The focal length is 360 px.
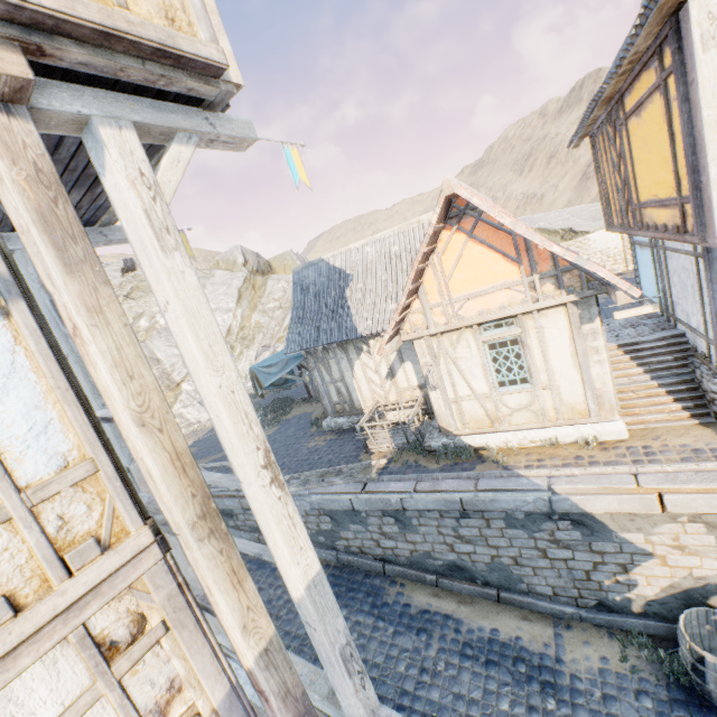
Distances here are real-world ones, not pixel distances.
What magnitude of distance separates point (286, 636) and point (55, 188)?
9912 millimetres

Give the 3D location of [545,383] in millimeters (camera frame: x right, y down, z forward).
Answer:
(4345, 587, 8352)

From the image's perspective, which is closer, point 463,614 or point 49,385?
point 49,385

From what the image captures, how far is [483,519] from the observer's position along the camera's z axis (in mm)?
7961

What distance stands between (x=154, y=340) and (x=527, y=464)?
34.0 m

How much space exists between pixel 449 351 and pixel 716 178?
5390 mm

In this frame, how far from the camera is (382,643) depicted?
7.98 meters

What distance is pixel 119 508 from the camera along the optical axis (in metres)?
2.32

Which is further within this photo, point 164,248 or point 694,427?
point 694,427

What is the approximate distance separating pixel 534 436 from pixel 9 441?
925 centimetres

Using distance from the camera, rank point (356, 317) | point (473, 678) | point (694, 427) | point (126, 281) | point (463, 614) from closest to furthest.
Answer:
point (473, 678), point (694, 427), point (463, 614), point (356, 317), point (126, 281)

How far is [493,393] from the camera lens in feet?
29.2

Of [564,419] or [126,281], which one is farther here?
[126,281]

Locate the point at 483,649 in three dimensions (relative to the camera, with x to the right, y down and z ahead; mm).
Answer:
(2624, 6107, 7531)

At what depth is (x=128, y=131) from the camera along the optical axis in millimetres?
2516

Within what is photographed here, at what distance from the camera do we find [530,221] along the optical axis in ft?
102

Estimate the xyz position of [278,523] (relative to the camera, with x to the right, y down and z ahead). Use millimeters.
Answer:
(-676, 1395, 3027)

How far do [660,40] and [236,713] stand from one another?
9.15 meters

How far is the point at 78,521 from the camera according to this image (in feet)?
7.11

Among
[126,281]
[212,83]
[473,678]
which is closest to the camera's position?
[212,83]

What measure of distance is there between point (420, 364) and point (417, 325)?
3.71ft

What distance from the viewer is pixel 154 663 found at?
2.37 m

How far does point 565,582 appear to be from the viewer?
765 centimetres
